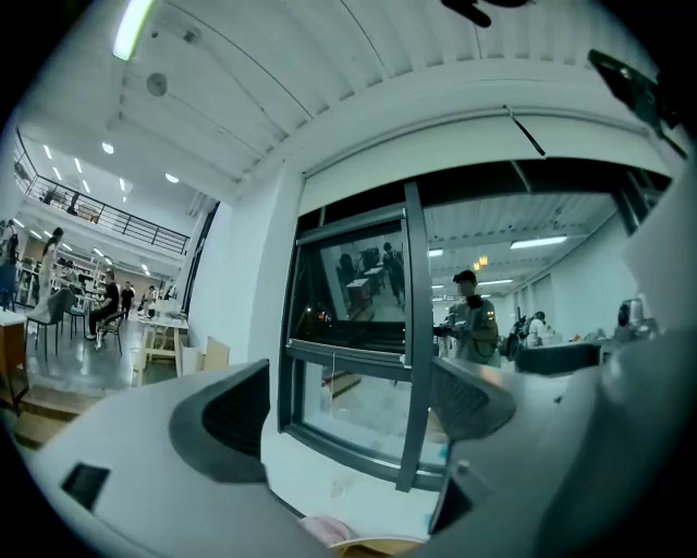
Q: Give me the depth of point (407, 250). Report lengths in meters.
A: 0.780m
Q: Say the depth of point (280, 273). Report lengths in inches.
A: 44.1in
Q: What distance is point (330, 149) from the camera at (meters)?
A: 1.125m
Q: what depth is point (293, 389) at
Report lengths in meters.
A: 1.072m
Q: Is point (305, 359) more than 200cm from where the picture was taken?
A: no
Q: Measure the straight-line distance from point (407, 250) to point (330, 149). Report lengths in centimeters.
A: 107.4cm
